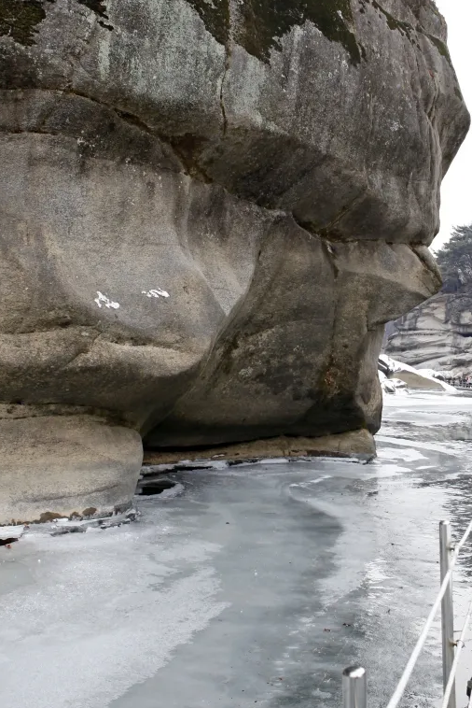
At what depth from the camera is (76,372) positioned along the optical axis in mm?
7331

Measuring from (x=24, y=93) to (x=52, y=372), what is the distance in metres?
2.51

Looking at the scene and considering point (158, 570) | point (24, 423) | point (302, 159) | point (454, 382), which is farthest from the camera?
point (454, 382)

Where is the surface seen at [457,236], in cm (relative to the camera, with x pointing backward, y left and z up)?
(-7306, -2125, 1121)

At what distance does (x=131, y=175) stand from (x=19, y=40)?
5.41 ft

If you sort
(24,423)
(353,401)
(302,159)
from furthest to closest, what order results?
(353,401)
(302,159)
(24,423)

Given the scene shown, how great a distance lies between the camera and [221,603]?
5.40 meters

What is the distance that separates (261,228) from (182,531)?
4.08 meters

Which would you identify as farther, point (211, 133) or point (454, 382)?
point (454, 382)

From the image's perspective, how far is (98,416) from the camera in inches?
315

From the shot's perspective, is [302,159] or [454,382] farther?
[454,382]

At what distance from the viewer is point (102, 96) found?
704cm

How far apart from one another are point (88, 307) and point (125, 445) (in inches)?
67.7

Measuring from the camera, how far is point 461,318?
6854cm

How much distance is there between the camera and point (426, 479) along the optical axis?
36.3 feet

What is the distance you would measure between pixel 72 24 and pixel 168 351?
319 cm

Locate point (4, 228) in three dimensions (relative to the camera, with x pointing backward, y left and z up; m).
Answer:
(-6.91, 2.05, 1.12)

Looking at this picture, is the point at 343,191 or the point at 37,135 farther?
the point at 343,191

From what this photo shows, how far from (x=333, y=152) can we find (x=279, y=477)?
4.46 meters

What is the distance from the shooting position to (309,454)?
513 inches

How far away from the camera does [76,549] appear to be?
6490 mm

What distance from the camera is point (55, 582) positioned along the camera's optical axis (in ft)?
18.7

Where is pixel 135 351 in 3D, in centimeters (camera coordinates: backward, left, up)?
(-765, 98, 3)
